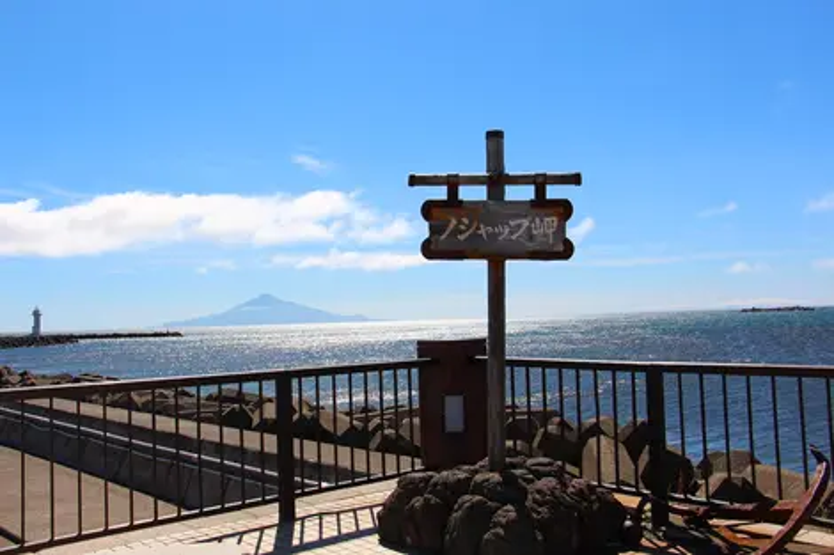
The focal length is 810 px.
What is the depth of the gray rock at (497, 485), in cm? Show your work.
Endpoints: (472, 478), (527, 493)
Physical size ≈ 35.3 cm
Size in pixels = √((527 − 472)² + (493 − 478)²) = 57 px
Depth = focal length × physical size ÷ size in pixels = 810 × 35.3 ÷ 57 = 501.6 cm
